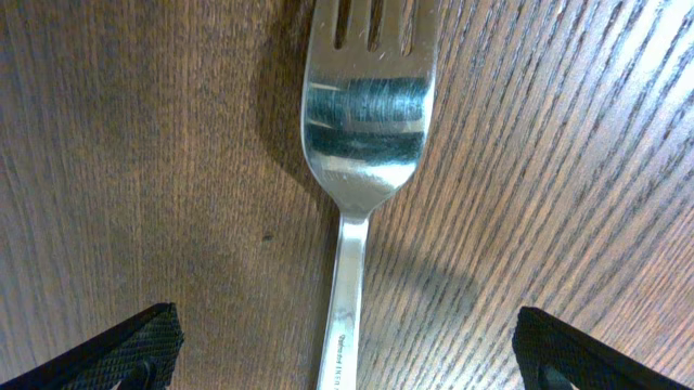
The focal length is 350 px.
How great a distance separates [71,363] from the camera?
0.062 m

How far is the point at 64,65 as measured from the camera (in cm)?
8.9

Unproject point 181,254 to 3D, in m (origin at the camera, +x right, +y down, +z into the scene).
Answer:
(-0.050, 0.019, 0.109)

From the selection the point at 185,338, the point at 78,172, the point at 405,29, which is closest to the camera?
the point at 405,29

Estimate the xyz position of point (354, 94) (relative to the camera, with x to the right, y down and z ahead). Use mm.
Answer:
(2, -22, 78)

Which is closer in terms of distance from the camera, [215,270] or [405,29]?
[405,29]

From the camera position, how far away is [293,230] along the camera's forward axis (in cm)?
10.3

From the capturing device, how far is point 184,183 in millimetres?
99

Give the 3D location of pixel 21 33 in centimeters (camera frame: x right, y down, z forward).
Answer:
(-7.9, -4.0, 8.6)

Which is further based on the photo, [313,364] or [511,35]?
[313,364]

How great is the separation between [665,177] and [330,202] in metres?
0.087

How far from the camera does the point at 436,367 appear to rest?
0.120m

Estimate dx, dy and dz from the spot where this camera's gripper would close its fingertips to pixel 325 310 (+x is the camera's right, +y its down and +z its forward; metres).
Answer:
(-0.006, 0.003, 0.019)

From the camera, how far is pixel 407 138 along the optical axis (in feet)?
0.263

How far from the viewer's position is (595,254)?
0.099 meters

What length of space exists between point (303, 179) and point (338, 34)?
0.124 feet

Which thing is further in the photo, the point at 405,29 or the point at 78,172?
the point at 78,172

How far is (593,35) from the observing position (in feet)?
0.256

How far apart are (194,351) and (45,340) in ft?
0.186

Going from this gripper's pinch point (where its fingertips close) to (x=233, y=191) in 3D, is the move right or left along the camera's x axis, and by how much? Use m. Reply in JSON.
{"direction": "left", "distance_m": 0.031}

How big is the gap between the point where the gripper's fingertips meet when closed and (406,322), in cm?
2.8

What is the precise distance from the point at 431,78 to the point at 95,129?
89 mm

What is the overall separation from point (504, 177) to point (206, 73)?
3.18 inches

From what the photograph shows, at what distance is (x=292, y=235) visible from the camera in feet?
0.340

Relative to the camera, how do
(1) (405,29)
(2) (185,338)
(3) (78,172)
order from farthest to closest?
(2) (185,338)
(3) (78,172)
(1) (405,29)

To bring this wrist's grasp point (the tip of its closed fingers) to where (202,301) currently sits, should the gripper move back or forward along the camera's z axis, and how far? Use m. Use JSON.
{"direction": "forward", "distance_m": 0.021}
